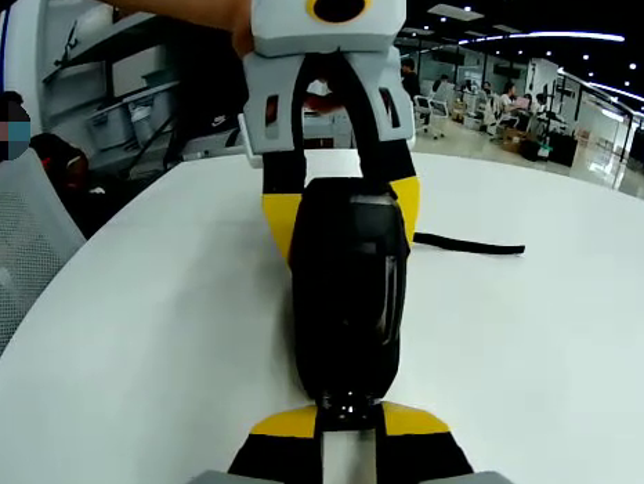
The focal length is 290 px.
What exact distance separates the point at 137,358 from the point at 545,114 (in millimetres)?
5360

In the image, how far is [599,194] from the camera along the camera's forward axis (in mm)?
399

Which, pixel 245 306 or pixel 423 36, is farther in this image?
pixel 423 36

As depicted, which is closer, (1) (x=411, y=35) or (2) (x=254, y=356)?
(2) (x=254, y=356)

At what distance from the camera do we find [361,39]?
125 mm

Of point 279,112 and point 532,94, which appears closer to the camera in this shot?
point 279,112

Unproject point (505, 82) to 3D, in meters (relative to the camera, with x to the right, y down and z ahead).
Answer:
(3.340, -3.161, 4.151)

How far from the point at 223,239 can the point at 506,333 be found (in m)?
0.24

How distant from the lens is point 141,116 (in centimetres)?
98.0

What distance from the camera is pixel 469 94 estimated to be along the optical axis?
4.22 meters

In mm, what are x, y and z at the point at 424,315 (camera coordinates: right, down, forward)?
(64, 46, 170)

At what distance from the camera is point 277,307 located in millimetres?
182

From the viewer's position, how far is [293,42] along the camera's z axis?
0.12m

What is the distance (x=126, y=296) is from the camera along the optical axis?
0.19m

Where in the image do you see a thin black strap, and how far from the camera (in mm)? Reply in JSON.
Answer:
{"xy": [467, 245], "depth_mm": 227}

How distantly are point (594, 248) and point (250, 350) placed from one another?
1.213 ft

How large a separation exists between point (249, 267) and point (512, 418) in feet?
0.66

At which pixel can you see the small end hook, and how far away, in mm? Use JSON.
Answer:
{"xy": [348, 410], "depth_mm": 106}

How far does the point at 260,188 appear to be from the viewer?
1.151 feet
